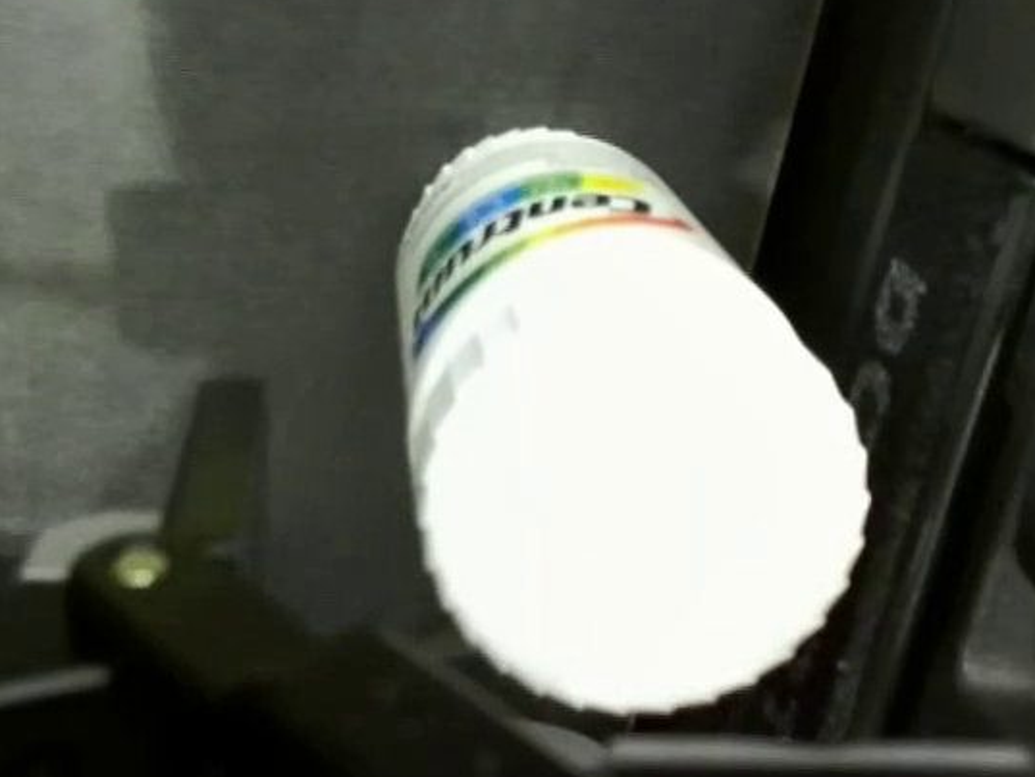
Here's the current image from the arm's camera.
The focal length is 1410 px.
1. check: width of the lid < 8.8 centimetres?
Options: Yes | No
Yes
